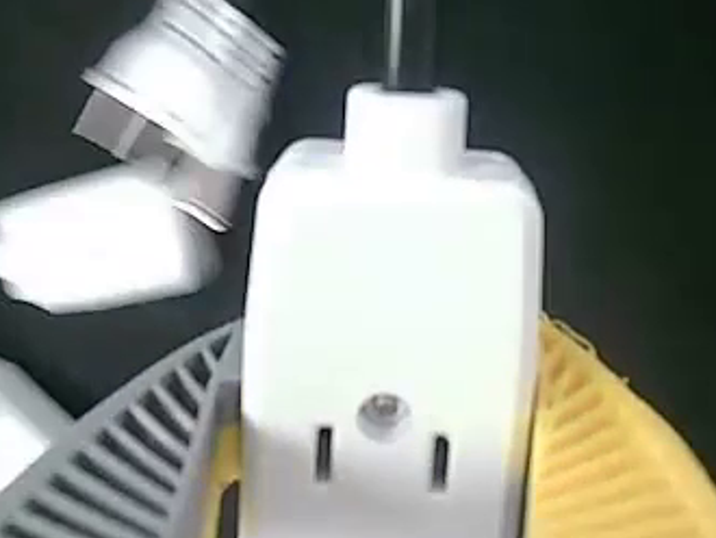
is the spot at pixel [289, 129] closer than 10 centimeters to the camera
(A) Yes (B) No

B

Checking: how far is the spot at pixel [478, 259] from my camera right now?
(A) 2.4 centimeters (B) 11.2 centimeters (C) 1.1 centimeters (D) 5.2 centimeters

B

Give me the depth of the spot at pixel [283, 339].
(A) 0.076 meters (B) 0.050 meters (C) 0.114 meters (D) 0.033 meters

C

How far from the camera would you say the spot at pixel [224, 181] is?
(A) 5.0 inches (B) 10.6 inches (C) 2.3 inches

B

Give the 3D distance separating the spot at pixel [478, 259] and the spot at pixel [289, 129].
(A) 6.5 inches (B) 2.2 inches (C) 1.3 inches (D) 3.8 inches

A

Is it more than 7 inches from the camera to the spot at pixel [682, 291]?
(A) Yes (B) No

A

